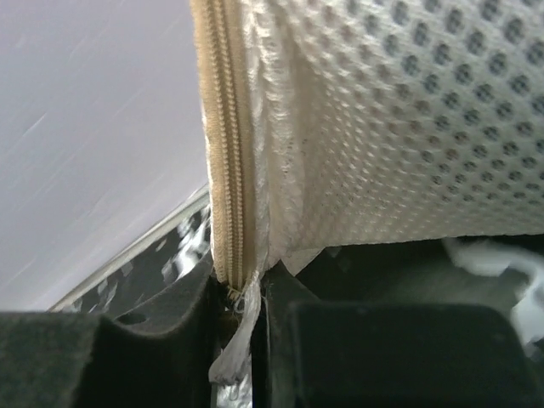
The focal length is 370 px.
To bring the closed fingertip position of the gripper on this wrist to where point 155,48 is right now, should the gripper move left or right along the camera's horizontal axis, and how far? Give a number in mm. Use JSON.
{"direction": "left", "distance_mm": 47}

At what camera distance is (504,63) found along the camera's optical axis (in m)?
0.092

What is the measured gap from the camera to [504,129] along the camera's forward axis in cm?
9.9

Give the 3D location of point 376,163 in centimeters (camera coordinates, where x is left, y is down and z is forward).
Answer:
(-3.1, -1.2, 11.3)

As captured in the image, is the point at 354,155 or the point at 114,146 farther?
the point at 114,146

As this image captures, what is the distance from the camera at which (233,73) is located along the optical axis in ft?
0.298

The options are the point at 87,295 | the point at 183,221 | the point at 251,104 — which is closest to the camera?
the point at 251,104

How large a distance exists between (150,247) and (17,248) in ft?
0.365

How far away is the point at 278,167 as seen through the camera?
106 millimetres

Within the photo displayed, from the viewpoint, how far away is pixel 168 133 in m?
0.235

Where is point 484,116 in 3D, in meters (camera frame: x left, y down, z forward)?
(-0.055, -0.023, 0.097)

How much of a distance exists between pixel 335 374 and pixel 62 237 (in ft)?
1.011

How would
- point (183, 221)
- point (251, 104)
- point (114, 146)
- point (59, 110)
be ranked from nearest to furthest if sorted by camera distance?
point (251, 104), point (59, 110), point (114, 146), point (183, 221)

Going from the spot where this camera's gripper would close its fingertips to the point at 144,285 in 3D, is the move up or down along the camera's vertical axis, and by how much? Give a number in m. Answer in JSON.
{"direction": "down", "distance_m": 0.040}

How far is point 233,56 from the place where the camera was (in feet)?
0.295

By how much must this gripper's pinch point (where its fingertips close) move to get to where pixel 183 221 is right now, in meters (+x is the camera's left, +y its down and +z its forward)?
(0.050, -0.006, 0.112)

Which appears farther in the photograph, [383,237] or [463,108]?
[383,237]

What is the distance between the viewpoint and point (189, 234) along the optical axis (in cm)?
25.2

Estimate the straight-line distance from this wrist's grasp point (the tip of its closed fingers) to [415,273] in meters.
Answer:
0.077

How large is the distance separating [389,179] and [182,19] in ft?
0.440

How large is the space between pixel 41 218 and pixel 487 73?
11.17 inches

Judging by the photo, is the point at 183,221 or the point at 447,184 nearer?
the point at 447,184

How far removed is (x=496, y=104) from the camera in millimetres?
96

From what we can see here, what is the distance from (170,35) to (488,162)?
15.7 centimetres

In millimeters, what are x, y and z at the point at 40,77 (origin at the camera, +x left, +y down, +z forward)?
(119, -65, 185)

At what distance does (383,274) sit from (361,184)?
0.220 feet

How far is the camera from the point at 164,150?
244 millimetres
